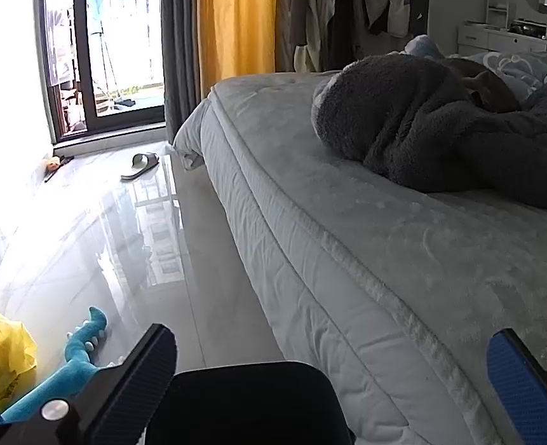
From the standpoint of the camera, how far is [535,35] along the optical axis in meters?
1.801

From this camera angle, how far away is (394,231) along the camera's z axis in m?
0.402

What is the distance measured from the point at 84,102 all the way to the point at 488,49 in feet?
8.379

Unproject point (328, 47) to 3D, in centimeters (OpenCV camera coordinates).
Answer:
(25.5, -88.1, 181.6)

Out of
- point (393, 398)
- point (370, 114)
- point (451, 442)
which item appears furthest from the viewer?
point (370, 114)

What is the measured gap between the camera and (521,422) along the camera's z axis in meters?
0.074

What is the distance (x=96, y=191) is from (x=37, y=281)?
62.0 centimetres

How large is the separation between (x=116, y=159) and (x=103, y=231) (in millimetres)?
736

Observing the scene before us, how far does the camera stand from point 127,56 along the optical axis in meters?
2.089

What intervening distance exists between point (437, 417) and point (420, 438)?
2.6cm

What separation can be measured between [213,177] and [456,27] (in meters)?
2.216

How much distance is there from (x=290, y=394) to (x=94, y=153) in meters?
1.989

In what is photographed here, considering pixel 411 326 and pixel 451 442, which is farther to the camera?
pixel 411 326

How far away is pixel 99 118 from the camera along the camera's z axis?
2166mm

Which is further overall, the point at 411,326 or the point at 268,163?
the point at 268,163

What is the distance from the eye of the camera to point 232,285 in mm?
1042

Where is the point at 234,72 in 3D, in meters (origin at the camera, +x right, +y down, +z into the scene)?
(-0.220, -0.772, 1.918)

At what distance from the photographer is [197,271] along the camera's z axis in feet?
3.616

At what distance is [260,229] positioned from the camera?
60.6cm

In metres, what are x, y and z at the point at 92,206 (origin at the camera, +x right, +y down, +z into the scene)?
(-0.747, -0.061, 1.483)

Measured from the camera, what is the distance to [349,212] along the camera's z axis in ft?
1.493

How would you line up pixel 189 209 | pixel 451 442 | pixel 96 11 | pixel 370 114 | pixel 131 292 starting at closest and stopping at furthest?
pixel 451 442
pixel 370 114
pixel 131 292
pixel 189 209
pixel 96 11

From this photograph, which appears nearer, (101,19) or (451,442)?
(451,442)
